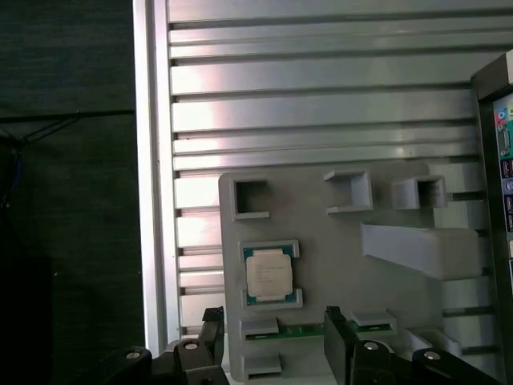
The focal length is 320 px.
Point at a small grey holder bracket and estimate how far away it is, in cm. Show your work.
Position in the image: (415, 192)
Endpoints: (393, 194), (445, 190)
Size in the image = √((445 - 393)² + (194 - 190)²) = 52 px
Actual size ≈ 4.7 cm
Depth = focal length · actual size / size in the image = 320 · 4.7 / 52 = 28.9 cm
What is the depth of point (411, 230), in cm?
21.8
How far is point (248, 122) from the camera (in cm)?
33.4
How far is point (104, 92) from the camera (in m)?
1.203
